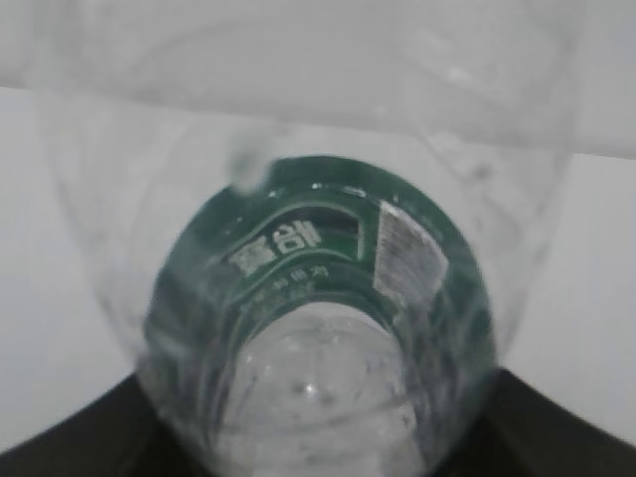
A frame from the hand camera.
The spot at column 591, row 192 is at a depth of 28.2 cm.
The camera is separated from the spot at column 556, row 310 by 20.3 cm.
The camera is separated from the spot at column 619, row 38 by 32.0 cm.
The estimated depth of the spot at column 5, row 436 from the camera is 14.7 cm.
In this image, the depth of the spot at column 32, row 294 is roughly 19.7 cm.
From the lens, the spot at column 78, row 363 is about 17.1 cm away.
